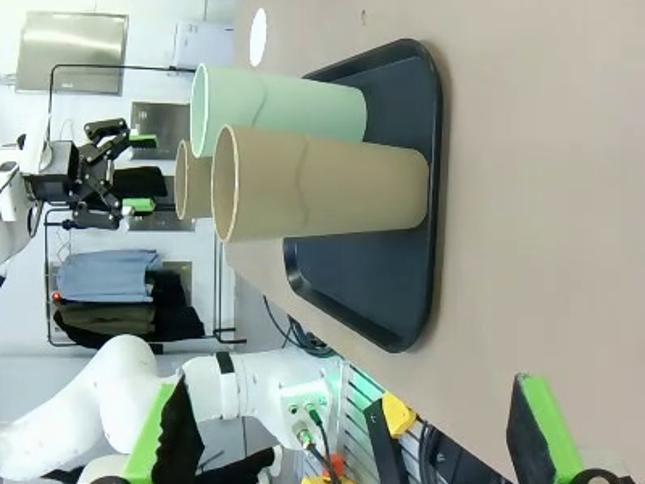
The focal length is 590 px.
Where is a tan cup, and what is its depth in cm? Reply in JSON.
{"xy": [281, 183], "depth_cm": 39.1}
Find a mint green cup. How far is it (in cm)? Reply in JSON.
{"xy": [231, 97], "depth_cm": 48.5}
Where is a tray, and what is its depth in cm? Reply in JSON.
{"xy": [371, 279], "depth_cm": 54.4}
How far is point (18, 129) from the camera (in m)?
3.708
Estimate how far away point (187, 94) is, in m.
4.086
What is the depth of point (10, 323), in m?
3.813
